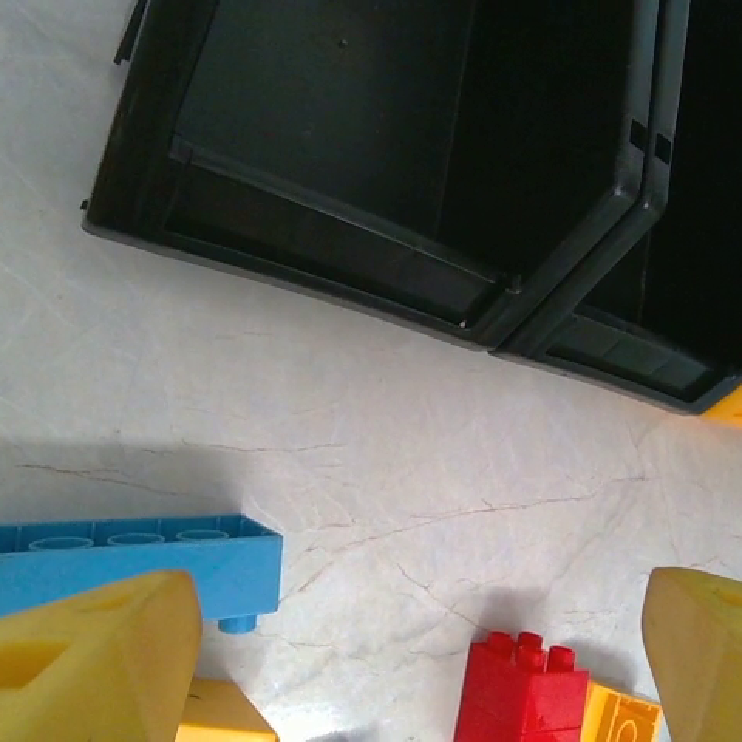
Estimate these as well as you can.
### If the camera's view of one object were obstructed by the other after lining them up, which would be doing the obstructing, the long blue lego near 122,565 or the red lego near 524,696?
The long blue lego.

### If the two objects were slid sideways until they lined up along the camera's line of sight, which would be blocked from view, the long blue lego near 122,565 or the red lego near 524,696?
The red lego.

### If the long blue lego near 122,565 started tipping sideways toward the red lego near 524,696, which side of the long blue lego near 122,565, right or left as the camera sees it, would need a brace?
Right.

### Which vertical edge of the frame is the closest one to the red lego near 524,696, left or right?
Right.

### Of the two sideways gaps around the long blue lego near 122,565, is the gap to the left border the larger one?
No.

